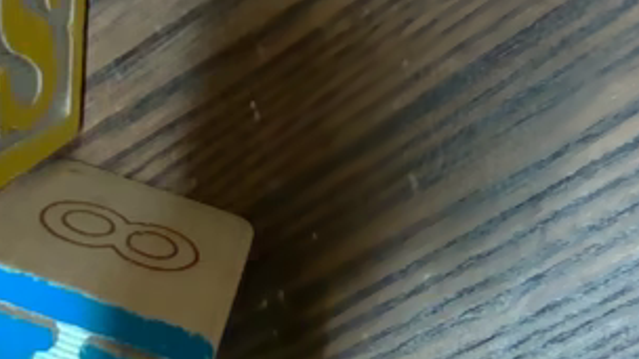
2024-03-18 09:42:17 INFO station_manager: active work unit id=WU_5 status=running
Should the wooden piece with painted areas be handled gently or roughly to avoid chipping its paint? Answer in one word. Gently
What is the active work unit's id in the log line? The active work unit's id is WU_5.
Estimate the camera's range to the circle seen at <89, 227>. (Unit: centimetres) 7.9 cm
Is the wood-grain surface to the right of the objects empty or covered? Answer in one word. Empty
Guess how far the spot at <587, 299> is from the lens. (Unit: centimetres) 9.8 cm
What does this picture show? A pale wooden piece with an outlined figure-eight shape and blue paint lies on a dark wood-grain surface, with part of a yellow-edged object at the upper left.
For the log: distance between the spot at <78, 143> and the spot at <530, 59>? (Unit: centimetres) 6.1 cm
